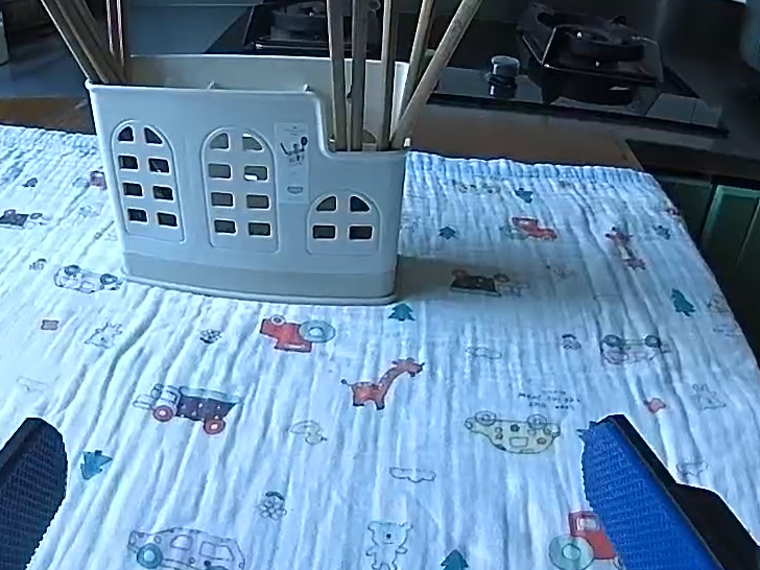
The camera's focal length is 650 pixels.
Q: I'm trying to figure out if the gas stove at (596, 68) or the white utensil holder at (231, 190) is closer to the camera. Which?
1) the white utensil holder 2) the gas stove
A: 1) the white utensil holder
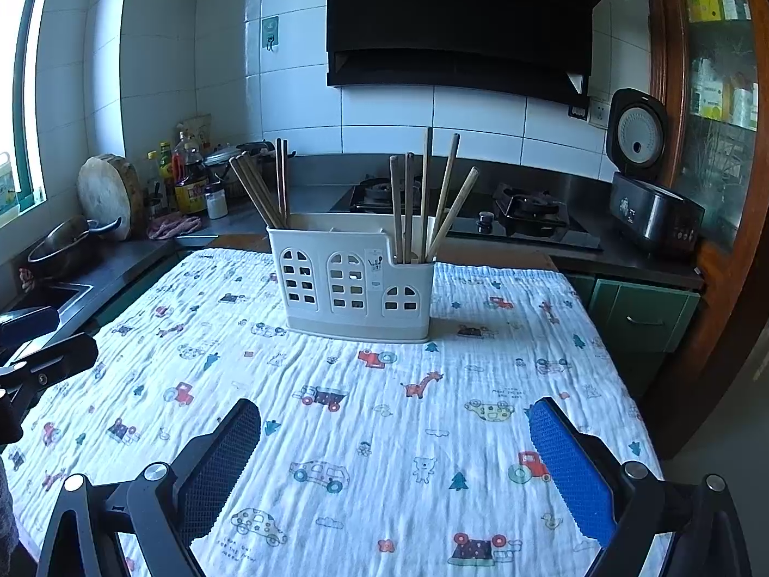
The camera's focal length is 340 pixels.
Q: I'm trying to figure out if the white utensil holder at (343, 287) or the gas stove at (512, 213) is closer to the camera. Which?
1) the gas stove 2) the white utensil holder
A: 2) the white utensil holder
